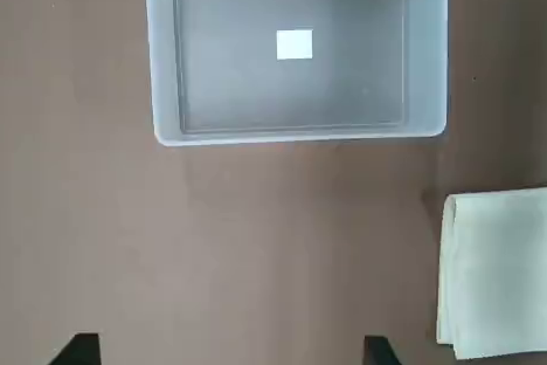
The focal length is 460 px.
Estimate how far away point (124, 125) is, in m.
0.60
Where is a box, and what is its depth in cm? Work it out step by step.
Pixel: (165, 39)
Edges: (148, 31), (447, 19)
Size in pixels = sqrt((447 - 148)**2 + (31 - 19)**2) = 299 px
Physical size ~ 32.5 cm
Depth = focal length * physical size / size in pixels = 460 * 32.5 / 299 = 50.0 cm
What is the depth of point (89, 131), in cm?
59.8
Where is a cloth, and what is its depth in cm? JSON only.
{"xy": [538, 266], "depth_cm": 60.5}
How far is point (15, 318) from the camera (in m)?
0.63
